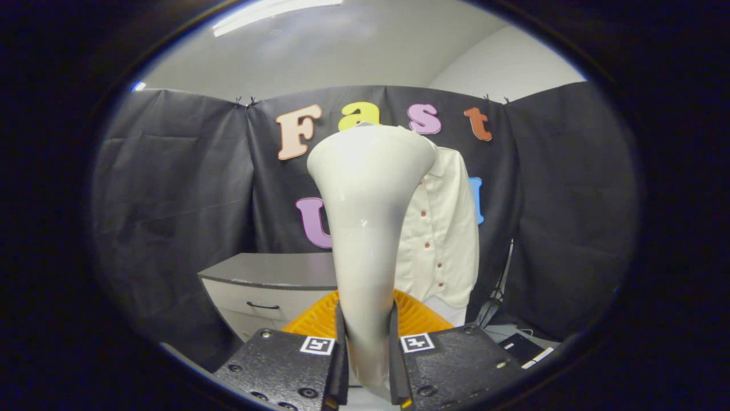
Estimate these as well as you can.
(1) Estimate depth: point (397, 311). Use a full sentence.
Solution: The estimated depth of point (397, 311) from the camera is 10 cm.
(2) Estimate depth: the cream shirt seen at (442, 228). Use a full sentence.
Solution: The estimated depth of the cream shirt seen at (442, 228) from the camera is 52 cm.
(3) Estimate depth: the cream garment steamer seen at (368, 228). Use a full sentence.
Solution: The estimated depth of the cream garment steamer seen at (368, 228) from the camera is 9 cm.
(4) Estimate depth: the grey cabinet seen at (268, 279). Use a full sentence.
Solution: The estimated depth of the grey cabinet seen at (268, 279) from the camera is 46 cm.
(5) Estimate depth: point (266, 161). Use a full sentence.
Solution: The estimated depth of point (266, 161) from the camera is 89 cm.
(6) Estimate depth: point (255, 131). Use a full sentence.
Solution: The estimated depth of point (255, 131) from the camera is 86 cm.
